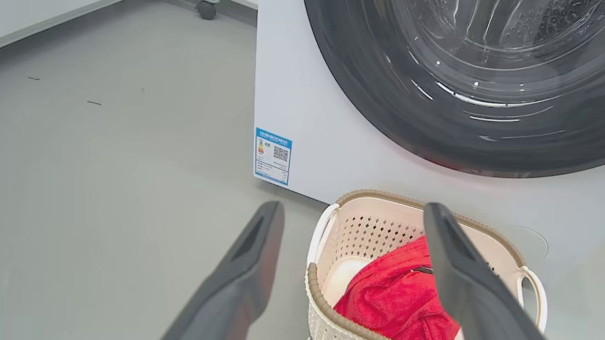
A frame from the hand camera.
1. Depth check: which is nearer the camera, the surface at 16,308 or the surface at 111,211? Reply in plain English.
Of the surface at 16,308 and the surface at 111,211, the lower depth value goes to the surface at 16,308.
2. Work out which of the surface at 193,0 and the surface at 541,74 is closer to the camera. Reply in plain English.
Of the surface at 541,74 and the surface at 193,0, the one nearer the lens is the surface at 541,74.
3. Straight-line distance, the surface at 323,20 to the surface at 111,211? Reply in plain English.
The surface at 323,20 and the surface at 111,211 sit about 409 mm from each other.
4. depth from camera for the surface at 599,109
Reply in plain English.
The image puts the surface at 599,109 at a depth of 340 mm.
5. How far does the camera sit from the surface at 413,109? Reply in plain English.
The z-distance from the camera to the surface at 413,109 is 440 mm.
